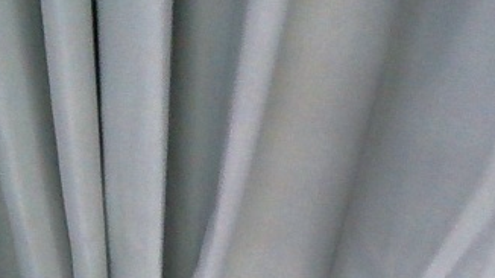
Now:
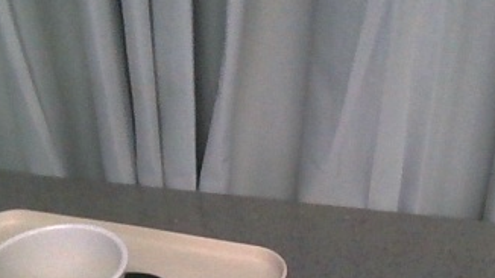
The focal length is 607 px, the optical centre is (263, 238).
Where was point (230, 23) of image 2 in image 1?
[224, 195]
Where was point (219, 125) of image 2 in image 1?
out of view
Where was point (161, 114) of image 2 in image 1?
out of view
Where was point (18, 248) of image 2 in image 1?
out of view
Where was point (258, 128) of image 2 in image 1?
out of view
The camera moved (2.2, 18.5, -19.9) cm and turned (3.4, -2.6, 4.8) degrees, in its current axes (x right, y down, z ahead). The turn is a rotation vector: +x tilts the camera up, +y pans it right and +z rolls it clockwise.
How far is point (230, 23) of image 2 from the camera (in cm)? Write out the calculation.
Match in image 1: (224, 195)
Lens distortion: small
Corrected for the turn = (224, 195) rotated by (-3.4, 2.6, -4.8) degrees = (250, 233)
Parallax in y = 233 - 23 = 210 px
Pixels from centre = 233 - 238 = -5 px
Depth = (focal length × move down - pixels from centre × move ahead) / parallax = (607 × 18.5 - (-5) × (-19.9)) / 210 = (11229.5 - 99.5) / 210 = 11130 / 210 = 53.0 cm
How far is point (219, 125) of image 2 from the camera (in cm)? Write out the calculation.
Match in image 1: out of view, so can't triangulate
Depth ≈ 59.4 cm
